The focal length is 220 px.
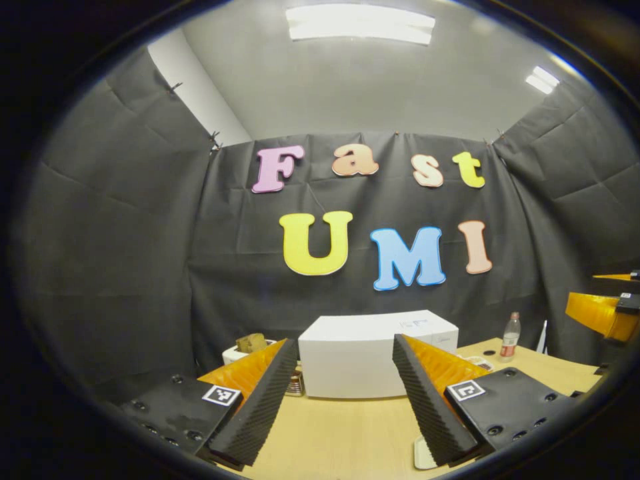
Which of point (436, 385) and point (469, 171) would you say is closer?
point (436, 385)

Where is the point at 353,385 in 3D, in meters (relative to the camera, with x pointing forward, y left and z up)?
(0.463, -0.082, -0.464)

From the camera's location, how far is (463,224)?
3.198ft

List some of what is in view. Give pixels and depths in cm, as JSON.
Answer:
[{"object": "plastic bottle", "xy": [509, 337], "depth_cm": 44.3}]

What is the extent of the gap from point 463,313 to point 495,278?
11.46 inches

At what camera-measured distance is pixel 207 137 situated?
43.41 inches

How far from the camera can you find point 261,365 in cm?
10.2

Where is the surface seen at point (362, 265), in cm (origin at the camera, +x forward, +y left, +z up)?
(97.9, -19.8, -13.4)

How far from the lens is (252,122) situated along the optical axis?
221.2 centimetres

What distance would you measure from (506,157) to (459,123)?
50.71 inches

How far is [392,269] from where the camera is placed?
3.160ft

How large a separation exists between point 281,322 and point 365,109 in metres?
2.485

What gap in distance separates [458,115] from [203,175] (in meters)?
2.618

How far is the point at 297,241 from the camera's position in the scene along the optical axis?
1017 millimetres

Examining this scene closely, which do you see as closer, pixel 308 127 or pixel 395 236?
pixel 395 236

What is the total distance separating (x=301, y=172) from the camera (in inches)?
45.70

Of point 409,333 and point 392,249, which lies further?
point 392,249

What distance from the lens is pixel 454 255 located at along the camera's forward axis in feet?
3.085
